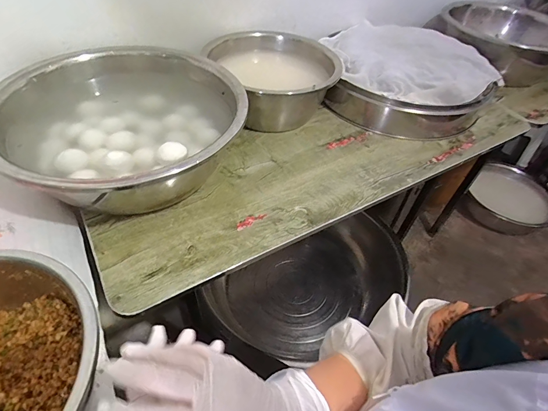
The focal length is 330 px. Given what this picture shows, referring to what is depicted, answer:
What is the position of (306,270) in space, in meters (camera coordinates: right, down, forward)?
(0.135, 0.271, 1.370)

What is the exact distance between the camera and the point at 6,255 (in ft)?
1.264

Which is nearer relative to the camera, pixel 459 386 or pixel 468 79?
pixel 459 386

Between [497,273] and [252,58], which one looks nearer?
[252,58]

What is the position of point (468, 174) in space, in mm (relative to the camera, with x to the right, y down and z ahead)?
(962, -151, 1629)

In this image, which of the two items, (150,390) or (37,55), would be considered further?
(37,55)

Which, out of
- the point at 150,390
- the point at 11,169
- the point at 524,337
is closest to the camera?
the point at 524,337

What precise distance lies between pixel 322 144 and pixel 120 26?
0.558m

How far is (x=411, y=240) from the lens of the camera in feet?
5.304

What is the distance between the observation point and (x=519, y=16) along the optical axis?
4.679 ft

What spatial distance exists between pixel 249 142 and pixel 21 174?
0.461 meters

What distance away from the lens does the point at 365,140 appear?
0.851m

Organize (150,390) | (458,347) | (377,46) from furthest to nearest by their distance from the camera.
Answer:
(377,46), (458,347), (150,390)

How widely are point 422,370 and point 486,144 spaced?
0.824 metres

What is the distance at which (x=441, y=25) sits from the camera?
1.132 metres

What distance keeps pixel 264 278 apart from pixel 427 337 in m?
1.012

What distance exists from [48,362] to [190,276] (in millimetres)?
223

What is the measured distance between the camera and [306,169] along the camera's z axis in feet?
2.502

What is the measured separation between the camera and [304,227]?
65.2 cm

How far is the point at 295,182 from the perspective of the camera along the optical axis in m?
0.735

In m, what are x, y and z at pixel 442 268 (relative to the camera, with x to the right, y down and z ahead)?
(0.793, 0.297, 1.547)

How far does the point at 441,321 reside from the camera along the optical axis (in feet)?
1.078

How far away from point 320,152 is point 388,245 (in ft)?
1.951
